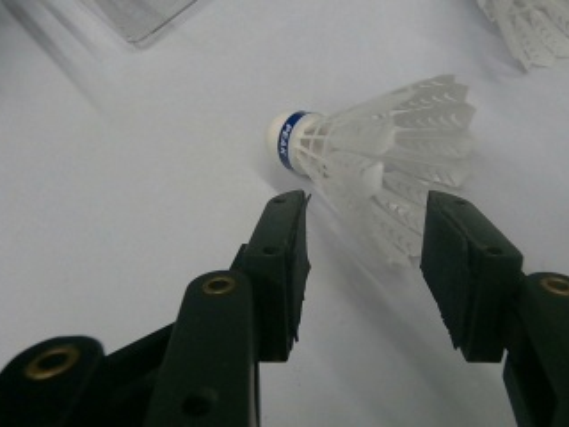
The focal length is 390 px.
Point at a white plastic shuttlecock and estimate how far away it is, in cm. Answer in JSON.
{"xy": [379, 153], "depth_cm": 11.8}
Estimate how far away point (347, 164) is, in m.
0.12
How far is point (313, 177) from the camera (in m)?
0.14
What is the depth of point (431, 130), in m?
0.13
